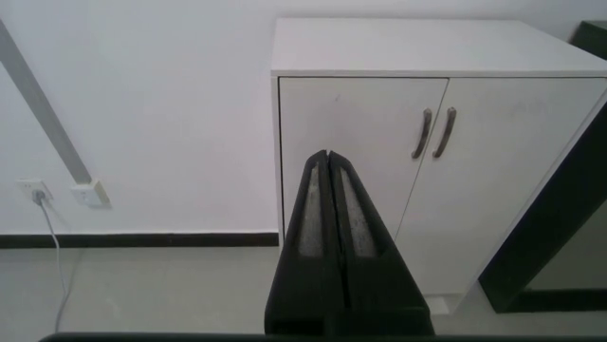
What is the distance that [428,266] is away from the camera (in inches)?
28.02

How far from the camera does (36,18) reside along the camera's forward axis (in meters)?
0.583

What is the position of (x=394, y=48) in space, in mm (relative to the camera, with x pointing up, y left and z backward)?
(184, -135, -460)

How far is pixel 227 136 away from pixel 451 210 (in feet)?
1.711

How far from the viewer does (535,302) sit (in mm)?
890

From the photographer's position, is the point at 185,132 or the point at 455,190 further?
the point at 185,132

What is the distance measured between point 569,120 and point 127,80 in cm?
80.7

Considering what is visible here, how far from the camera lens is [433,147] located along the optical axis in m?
0.486

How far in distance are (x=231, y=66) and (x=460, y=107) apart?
17.57 inches

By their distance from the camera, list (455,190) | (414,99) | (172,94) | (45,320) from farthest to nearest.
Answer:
(45,320)
(172,94)
(455,190)
(414,99)

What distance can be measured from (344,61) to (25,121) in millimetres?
767

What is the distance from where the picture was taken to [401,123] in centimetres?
45.2

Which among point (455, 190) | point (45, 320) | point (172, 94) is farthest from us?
point (45, 320)

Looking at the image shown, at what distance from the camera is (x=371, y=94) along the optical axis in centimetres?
41.7

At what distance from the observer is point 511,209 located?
58.7cm

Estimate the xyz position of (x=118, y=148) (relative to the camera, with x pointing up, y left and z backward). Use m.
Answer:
(0.062, 0.461, -0.774)

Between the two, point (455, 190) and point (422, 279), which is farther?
point (422, 279)

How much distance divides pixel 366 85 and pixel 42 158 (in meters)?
0.842

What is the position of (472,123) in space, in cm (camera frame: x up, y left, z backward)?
(7.5, -25.1, -45.9)

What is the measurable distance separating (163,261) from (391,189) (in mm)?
783

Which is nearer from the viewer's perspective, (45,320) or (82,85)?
(82,85)

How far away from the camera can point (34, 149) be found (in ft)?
2.531

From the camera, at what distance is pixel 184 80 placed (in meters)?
0.667
